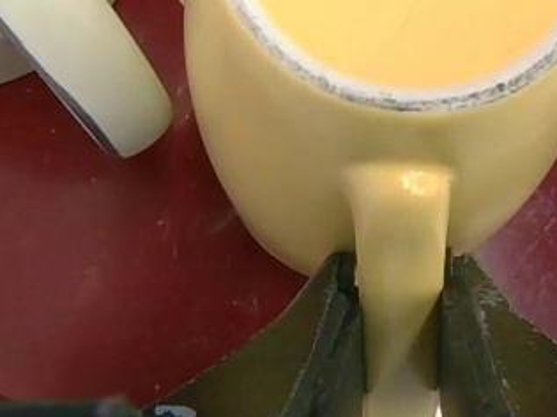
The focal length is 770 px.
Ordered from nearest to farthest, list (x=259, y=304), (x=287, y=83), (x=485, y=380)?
(x=485, y=380) < (x=287, y=83) < (x=259, y=304)

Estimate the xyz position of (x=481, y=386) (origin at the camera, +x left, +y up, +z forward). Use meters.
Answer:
(-0.022, -0.019, 0.082)

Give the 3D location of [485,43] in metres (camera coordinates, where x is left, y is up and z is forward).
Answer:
(-0.028, 0.022, 0.100)

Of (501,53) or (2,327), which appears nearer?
(501,53)

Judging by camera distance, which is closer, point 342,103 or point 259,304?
point 342,103

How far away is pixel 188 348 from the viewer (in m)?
0.197

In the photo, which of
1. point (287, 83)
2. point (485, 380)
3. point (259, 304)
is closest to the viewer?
point (485, 380)

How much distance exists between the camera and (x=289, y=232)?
0.136 metres

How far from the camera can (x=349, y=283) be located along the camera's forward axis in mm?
123

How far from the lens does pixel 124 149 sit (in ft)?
0.508

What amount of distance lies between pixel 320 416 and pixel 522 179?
0.065 metres

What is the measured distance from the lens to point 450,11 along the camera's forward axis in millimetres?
101

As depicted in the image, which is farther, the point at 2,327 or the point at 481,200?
the point at 2,327

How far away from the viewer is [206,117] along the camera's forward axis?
129 mm

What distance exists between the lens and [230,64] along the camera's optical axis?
4.34 inches

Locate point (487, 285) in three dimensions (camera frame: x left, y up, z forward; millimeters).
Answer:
(-33, -12, 120)

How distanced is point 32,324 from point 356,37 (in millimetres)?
132

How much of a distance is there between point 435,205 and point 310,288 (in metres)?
0.024

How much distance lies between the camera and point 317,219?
0.127 meters

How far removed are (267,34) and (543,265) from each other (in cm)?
12.2

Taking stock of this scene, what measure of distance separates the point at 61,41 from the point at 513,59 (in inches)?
2.90

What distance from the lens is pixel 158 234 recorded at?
204 mm
